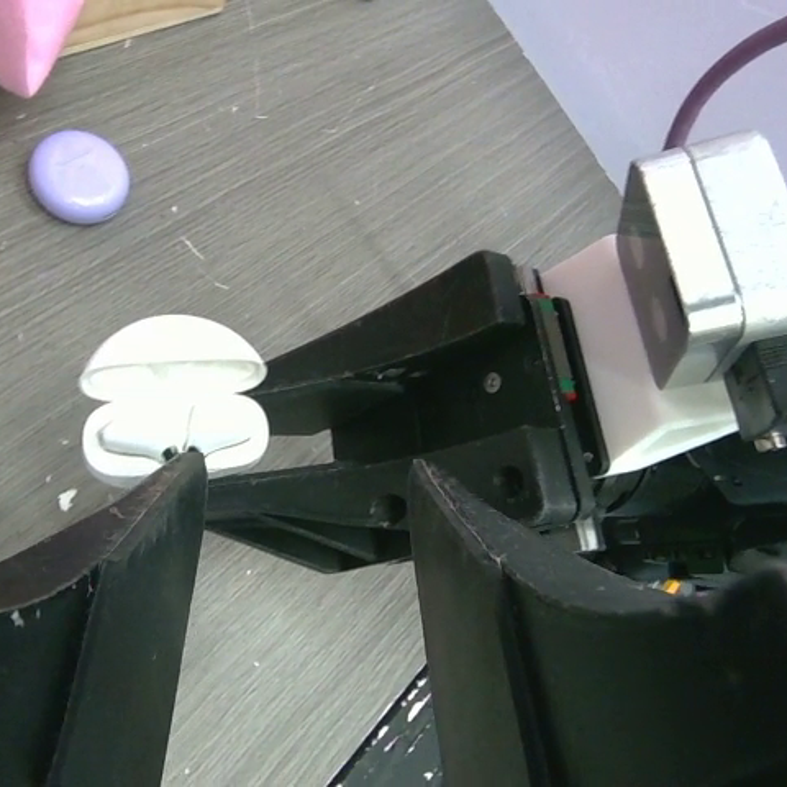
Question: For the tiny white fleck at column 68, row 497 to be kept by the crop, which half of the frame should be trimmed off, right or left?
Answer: right

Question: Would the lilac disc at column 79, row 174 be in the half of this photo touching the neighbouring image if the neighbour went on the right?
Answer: no

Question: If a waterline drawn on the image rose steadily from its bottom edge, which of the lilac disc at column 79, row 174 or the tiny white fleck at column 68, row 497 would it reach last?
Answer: the lilac disc

